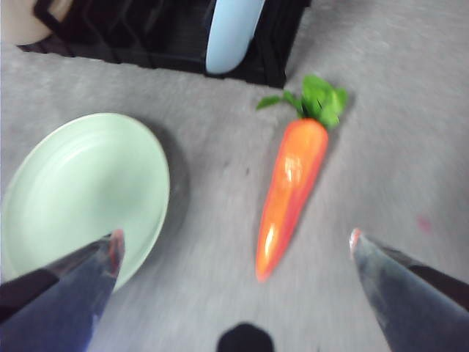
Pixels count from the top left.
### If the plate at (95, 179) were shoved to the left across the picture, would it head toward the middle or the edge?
the edge

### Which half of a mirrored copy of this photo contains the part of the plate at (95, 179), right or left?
right

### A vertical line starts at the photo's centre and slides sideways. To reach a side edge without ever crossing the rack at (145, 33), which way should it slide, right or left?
right

